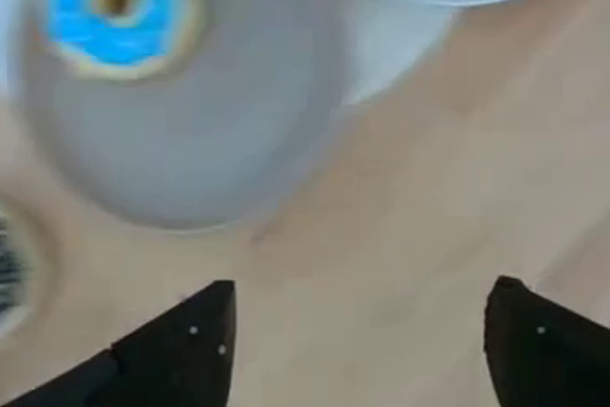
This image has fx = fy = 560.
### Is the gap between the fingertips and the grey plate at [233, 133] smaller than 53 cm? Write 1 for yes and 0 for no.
1

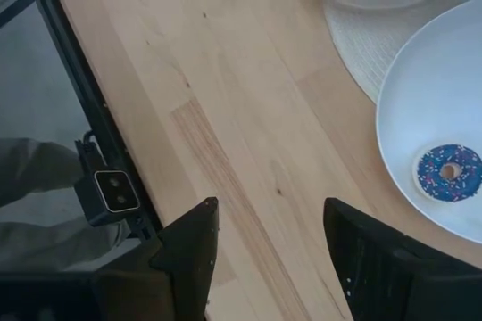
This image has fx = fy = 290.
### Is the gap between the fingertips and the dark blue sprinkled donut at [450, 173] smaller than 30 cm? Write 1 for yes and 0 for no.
1

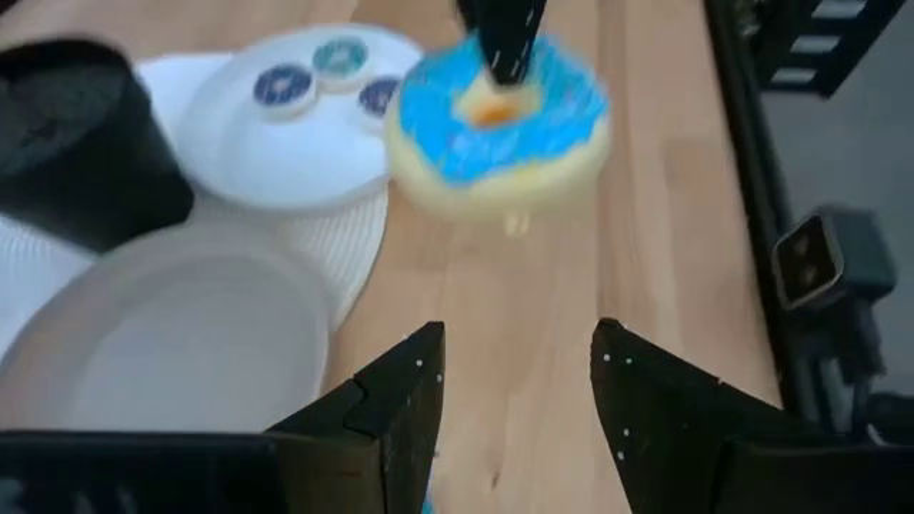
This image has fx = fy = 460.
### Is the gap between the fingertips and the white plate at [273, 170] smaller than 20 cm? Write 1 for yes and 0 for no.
0

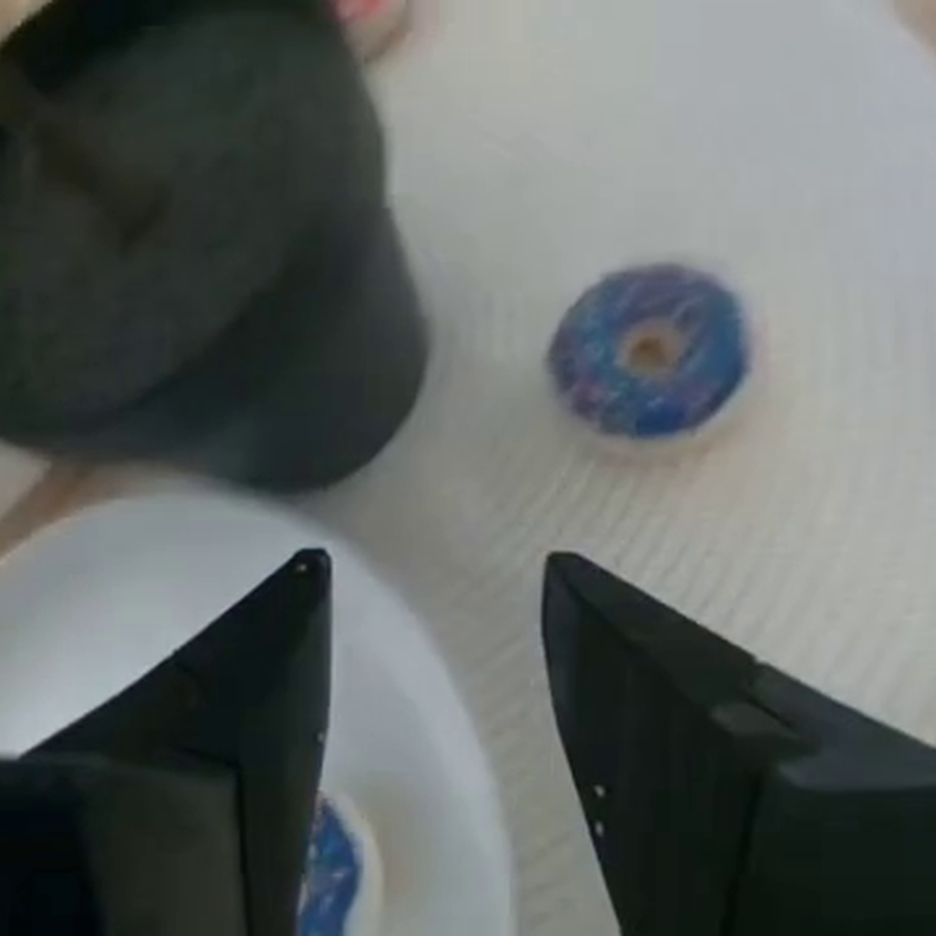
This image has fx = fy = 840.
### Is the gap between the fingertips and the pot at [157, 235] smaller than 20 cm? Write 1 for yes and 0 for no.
1

